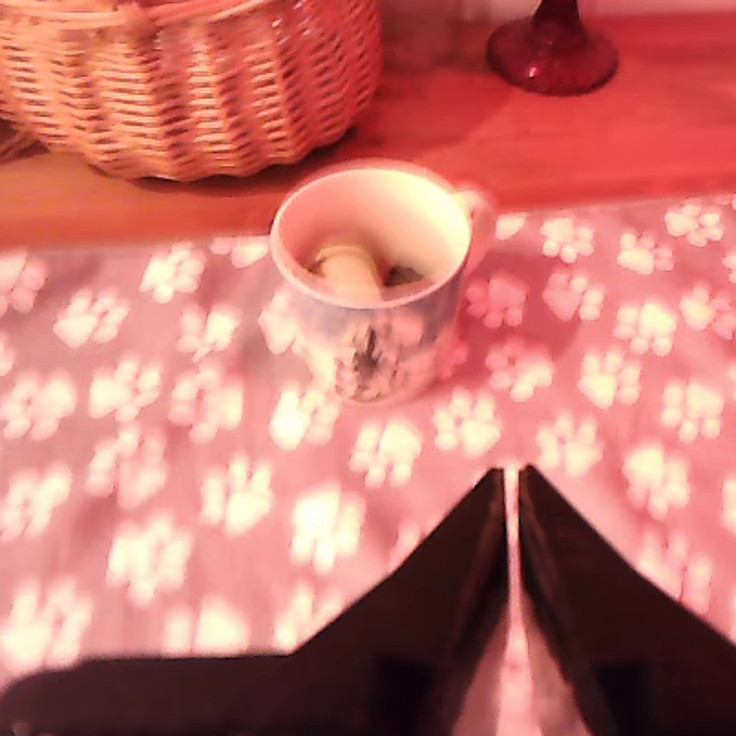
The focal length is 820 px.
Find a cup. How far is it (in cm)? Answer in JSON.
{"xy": [371, 349], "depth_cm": 34.5}
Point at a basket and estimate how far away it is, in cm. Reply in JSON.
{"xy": [229, 79], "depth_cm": 40.9}
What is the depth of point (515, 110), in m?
0.540
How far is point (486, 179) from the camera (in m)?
0.494
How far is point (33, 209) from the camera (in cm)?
45.3
